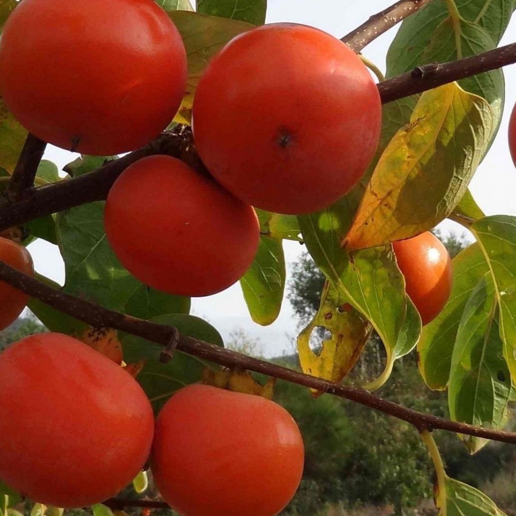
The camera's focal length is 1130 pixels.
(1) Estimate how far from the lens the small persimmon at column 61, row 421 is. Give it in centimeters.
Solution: around 41.3 centimetres
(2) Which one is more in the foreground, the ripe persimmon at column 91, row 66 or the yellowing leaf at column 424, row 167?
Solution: the ripe persimmon
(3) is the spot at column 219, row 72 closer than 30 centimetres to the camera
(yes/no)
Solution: no
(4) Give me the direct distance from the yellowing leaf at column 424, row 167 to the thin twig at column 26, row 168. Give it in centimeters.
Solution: around 16.0 centimetres
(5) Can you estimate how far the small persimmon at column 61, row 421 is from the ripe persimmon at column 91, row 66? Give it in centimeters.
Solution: around 12.9 centimetres
